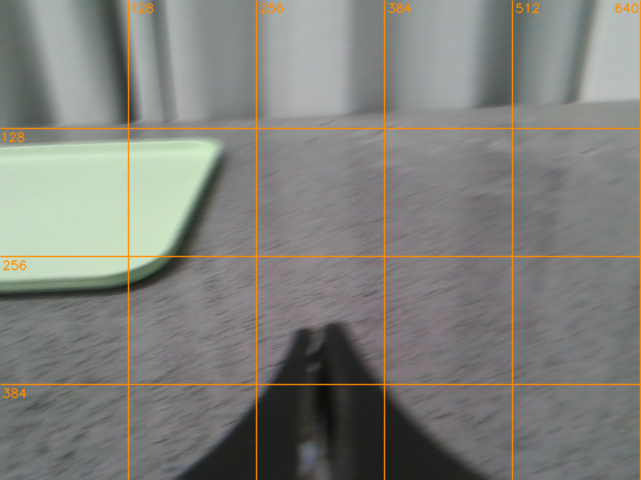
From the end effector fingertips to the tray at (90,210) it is 330 millimetres.
